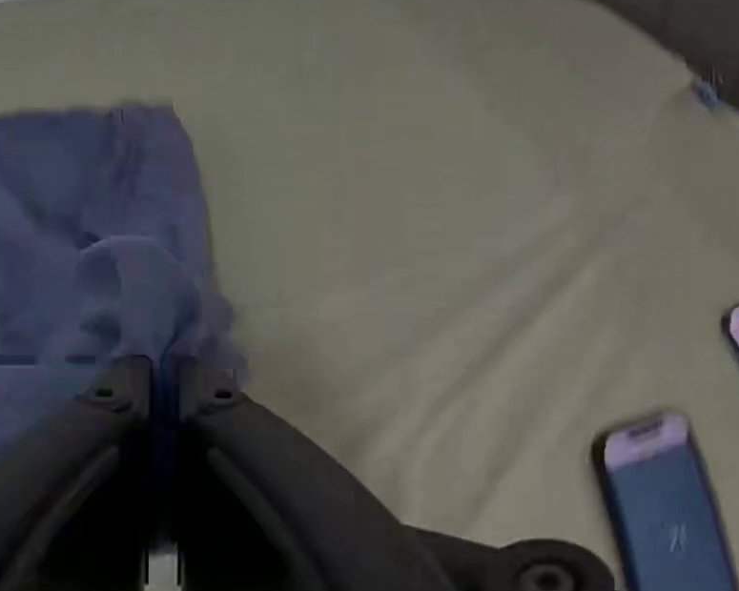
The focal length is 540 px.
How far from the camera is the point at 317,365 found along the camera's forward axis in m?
0.340

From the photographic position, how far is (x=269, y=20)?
0.667 meters

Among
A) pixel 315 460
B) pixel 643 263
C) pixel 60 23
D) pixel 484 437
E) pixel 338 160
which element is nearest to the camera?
pixel 315 460

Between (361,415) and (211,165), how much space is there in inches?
10.15

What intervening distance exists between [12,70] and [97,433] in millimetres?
678

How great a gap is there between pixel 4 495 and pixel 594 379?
353 mm

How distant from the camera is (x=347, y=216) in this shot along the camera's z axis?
424 mm

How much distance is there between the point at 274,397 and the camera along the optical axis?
0.322m

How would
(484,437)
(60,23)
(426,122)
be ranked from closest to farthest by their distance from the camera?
1. (484,437)
2. (426,122)
3. (60,23)

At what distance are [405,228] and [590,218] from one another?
16.0 centimetres

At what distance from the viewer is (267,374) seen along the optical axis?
1.086 ft

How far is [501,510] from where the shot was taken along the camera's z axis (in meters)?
0.298

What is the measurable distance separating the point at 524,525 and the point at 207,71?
53.9 cm

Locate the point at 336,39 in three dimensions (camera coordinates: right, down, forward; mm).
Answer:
(-30, -316, 632)

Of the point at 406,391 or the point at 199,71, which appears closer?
the point at 406,391

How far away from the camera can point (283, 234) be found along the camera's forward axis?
40.5cm

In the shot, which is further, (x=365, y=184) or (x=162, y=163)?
(x=365, y=184)

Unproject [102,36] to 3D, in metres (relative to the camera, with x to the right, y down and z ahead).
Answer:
(-0.356, -0.349, 0.613)

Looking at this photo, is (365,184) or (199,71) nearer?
(365,184)

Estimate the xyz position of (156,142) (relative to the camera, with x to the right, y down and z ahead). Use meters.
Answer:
(-0.163, -0.116, 0.384)

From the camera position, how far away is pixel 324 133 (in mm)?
494

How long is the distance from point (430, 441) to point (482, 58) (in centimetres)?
46.9

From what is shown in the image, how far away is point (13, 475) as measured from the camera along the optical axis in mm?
66
